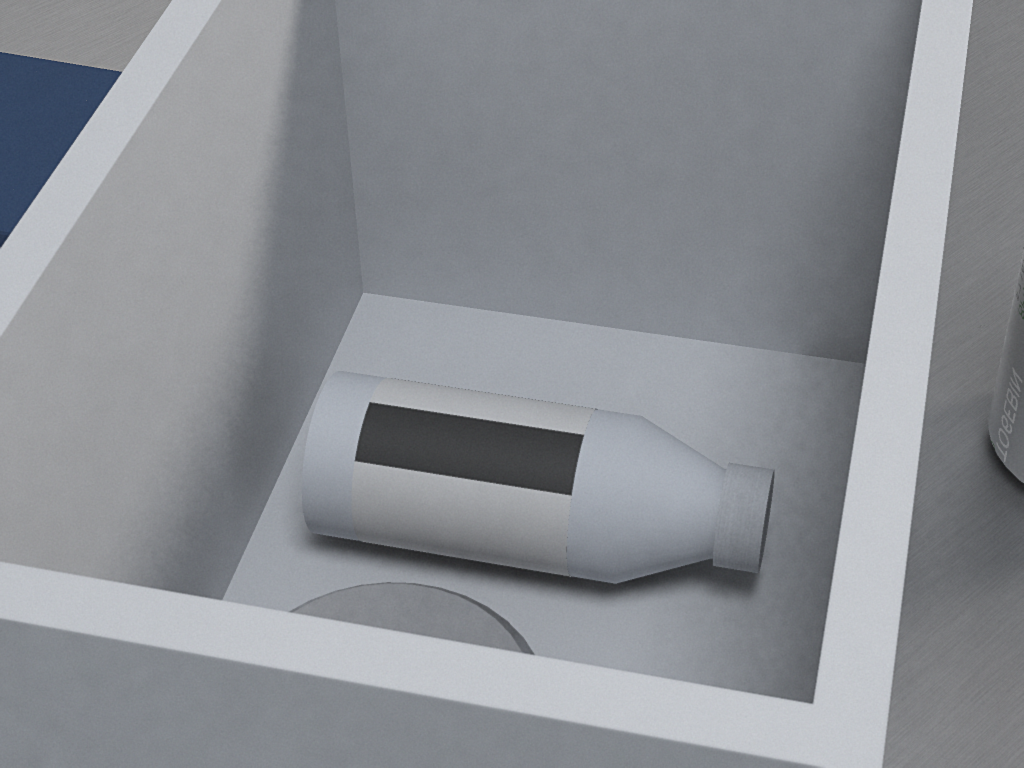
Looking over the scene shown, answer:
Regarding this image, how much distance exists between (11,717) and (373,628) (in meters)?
0.077

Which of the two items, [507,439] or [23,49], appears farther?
[23,49]

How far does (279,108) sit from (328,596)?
141mm

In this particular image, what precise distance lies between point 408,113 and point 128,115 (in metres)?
0.165

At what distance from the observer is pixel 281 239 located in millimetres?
565

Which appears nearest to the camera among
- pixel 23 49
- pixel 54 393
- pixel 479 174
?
pixel 54 393

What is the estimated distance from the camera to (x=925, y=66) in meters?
0.460

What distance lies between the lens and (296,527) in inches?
22.88

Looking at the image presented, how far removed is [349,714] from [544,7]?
29.1 centimetres

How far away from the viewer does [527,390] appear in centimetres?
62.4

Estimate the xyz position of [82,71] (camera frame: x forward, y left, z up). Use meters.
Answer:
(0.721, 0.163, 0.118)

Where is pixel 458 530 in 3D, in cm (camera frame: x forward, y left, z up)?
(54.2, 1.5, -4.2)

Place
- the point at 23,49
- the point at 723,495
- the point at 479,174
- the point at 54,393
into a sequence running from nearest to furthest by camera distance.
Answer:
the point at 54,393
the point at 723,495
the point at 479,174
the point at 23,49

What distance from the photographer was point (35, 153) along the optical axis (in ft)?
2.240

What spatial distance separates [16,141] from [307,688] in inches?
16.15

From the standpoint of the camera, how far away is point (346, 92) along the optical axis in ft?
1.986

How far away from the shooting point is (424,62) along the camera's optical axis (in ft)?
1.937

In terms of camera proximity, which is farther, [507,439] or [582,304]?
[582,304]

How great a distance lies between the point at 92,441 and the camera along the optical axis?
449 millimetres

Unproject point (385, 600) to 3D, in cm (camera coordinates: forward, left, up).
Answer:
(51.3, 3.4, -5.8)

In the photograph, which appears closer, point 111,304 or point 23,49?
point 111,304

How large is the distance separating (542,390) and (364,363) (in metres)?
0.061

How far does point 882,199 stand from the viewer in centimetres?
58.4
